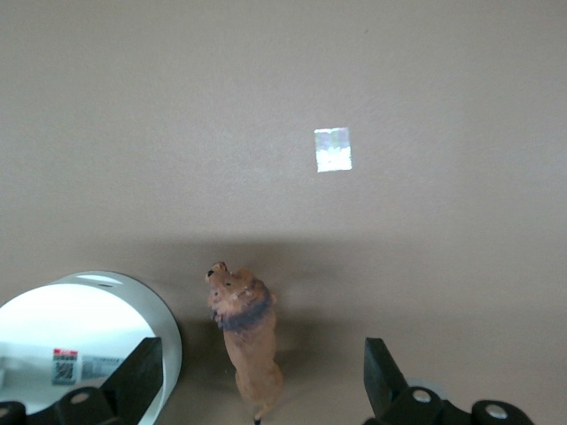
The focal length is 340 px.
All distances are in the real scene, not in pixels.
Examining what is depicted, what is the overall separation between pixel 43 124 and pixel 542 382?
1.347 ft

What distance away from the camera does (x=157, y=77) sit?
23.8 centimetres

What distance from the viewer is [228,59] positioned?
23.9 centimetres

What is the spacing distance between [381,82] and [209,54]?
12.3cm

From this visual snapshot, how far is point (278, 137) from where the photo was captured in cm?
24.3

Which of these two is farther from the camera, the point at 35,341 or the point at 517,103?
the point at 517,103

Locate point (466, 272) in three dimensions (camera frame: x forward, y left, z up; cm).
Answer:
(25.3, -13.3, -4.1)

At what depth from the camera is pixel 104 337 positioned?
21.2cm

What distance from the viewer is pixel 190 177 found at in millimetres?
242

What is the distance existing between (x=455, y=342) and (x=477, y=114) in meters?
0.169

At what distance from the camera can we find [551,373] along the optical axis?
0.259 meters

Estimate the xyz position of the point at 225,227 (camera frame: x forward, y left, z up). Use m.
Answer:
(0.245, 0.043, -0.008)

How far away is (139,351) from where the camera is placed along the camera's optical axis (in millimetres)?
134

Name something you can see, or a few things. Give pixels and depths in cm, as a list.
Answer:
- lion statue [248,341]: 18.7 cm
- white round-based stand [84,344]: 21.3 cm

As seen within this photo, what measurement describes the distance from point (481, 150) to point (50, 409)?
0.280 meters

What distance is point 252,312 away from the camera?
17.9 cm
